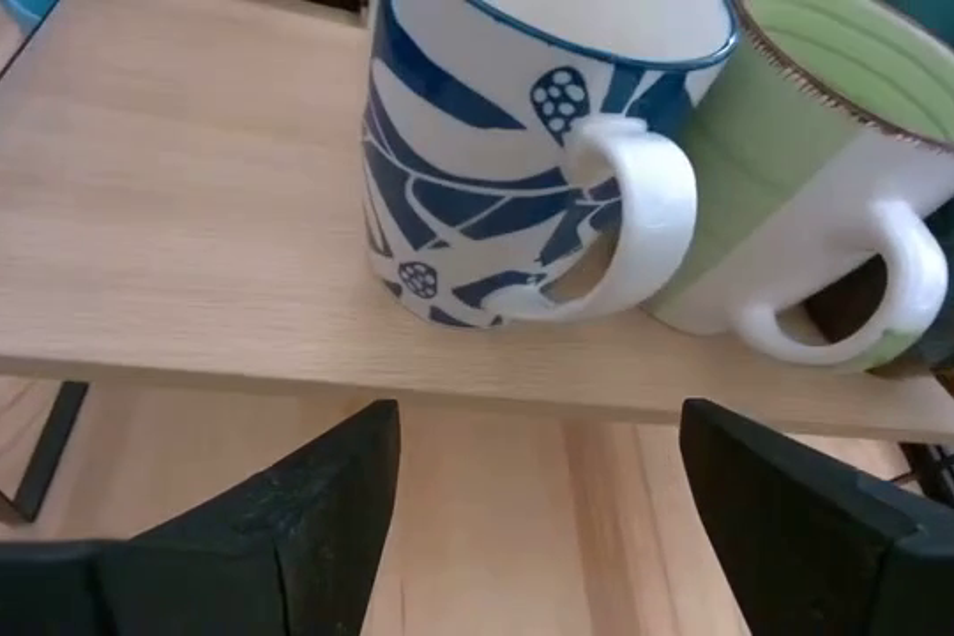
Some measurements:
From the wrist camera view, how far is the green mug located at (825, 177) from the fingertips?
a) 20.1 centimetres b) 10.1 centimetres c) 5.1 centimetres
b
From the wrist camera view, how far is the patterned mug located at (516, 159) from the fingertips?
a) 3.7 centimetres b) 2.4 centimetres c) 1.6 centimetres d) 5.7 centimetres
d
